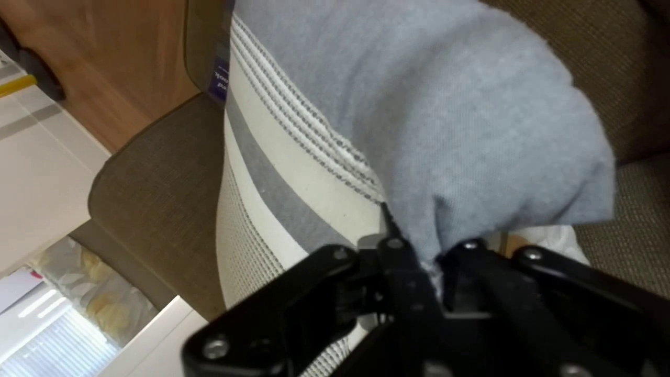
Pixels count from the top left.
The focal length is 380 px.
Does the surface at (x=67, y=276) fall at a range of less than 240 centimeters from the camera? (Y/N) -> N
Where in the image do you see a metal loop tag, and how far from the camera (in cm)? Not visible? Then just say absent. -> absent
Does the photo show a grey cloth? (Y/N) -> Y
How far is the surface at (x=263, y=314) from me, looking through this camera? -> 9.3 centimeters
